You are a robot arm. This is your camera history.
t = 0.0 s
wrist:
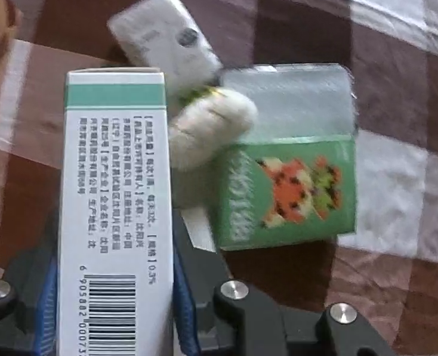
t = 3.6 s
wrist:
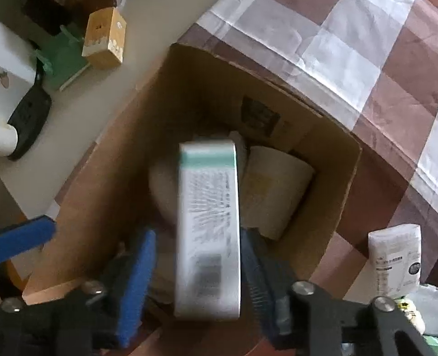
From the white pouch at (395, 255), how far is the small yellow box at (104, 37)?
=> 452 millimeters
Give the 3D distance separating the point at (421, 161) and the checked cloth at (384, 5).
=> 245 millimeters
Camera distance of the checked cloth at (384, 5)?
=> 318 millimeters
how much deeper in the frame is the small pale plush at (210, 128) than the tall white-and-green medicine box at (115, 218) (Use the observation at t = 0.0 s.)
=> 170 millimeters
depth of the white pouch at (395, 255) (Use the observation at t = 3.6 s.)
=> 256 millimeters
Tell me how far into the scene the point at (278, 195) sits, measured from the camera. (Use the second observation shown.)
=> 265 millimeters
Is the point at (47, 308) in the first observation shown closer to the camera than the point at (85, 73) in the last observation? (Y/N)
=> Y
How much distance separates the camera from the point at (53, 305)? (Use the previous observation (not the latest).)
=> 82 millimeters
